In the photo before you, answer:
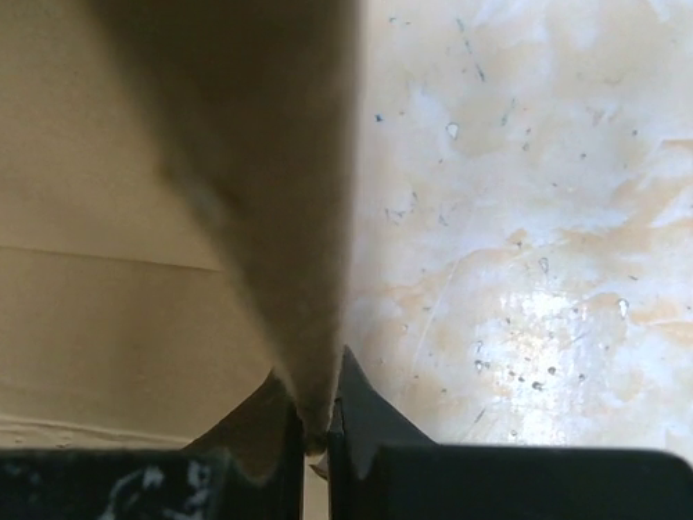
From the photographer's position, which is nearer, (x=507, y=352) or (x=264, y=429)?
(x=264, y=429)

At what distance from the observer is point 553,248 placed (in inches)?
7.47

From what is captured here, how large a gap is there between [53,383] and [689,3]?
262 mm

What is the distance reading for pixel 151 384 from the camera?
0.648 ft

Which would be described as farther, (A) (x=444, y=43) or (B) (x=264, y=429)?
(A) (x=444, y=43)

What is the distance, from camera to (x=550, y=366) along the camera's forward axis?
18.8cm

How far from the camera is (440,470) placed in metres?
0.03

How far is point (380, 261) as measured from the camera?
19.6 centimetres

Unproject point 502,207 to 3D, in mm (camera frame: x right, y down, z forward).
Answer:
(54, -18, 192)

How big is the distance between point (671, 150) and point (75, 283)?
0.718 ft

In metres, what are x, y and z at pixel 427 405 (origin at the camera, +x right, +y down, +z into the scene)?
(0.029, 0.052, 0.193)

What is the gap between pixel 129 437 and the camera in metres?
0.20

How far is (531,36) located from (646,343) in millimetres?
112

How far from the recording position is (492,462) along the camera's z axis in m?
0.04

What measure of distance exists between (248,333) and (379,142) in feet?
0.28

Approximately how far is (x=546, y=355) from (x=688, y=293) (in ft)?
0.17

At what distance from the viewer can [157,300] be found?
0.662 ft

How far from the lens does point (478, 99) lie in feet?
0.64

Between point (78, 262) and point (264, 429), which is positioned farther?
point (78, 262)

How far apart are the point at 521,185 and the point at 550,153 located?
1.5 cm

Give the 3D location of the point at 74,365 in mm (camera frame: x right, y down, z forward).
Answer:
(-103, 40, 200)
